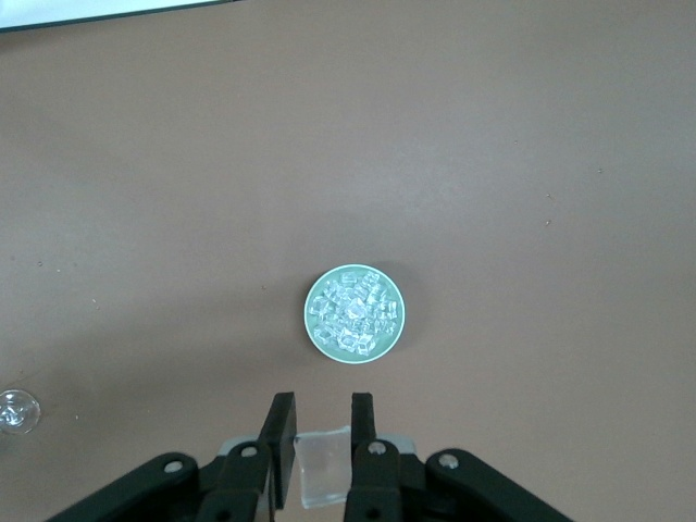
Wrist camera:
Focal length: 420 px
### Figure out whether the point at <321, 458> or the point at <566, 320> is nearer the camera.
The point at <321, 458> is closer.

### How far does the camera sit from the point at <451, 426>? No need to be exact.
The depth is 626 millimeters.

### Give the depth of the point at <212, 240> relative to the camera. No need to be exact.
Approximately 605 millimeters.

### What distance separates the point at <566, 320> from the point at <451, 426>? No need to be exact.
Around 230 millimeters, point to point.

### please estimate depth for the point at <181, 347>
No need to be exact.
Its depth is about 618 millimeters.

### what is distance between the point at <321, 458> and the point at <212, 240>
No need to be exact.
Just about 498 millimeters.

